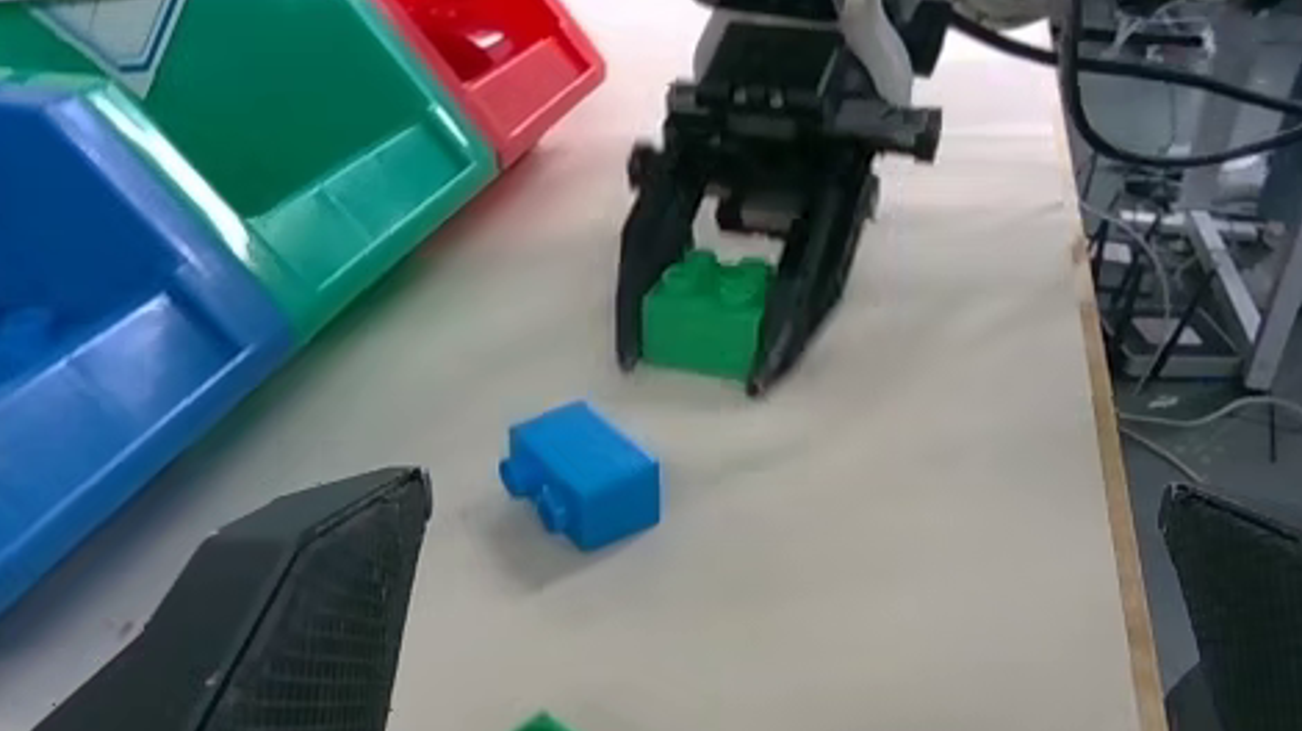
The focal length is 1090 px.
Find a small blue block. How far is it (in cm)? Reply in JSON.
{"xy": [588, 480], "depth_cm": 22.2}
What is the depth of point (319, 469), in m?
0.25
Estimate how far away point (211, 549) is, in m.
0.08
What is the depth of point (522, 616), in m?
0.21
